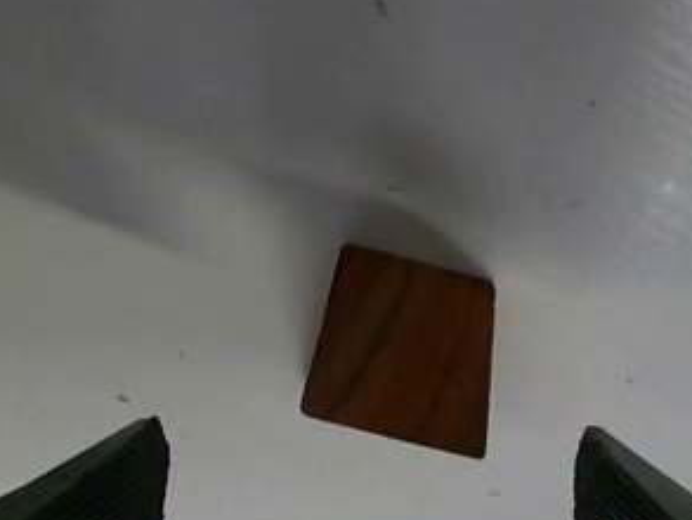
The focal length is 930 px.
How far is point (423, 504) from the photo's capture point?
8.68 inches

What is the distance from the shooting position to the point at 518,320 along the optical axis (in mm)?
177

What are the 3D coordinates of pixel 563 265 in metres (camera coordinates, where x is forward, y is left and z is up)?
(0.167, -0.040, -0.001)

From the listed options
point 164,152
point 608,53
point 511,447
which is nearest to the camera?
point 608,53

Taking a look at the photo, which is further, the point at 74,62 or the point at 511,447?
the point at 511,447

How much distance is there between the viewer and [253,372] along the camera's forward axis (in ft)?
0.65

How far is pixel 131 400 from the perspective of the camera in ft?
0.69

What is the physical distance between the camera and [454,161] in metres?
0.16

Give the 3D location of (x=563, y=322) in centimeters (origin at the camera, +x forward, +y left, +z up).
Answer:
(17.6, -4.2, -1.2)

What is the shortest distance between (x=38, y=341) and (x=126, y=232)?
41mm

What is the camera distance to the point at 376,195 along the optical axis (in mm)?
163

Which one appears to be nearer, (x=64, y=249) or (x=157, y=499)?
(x=157, y=499)

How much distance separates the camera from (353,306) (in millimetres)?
159

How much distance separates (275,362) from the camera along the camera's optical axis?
7.67 inches

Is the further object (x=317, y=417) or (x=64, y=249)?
(x=64, y=249)

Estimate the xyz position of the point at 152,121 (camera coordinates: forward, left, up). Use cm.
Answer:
(16.0, 3.2, 2.3)

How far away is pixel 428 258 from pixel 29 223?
0.07m

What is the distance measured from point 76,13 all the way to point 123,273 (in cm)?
5.4

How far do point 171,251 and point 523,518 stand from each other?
10.8 centimetres

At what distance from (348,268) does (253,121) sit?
30 millimetres

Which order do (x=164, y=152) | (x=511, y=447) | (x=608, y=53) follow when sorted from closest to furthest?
(x=608, y=53) < (x=164, y=152) < (x=511, y=447)

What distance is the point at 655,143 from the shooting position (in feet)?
0.49

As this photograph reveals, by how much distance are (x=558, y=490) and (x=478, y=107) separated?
103mm
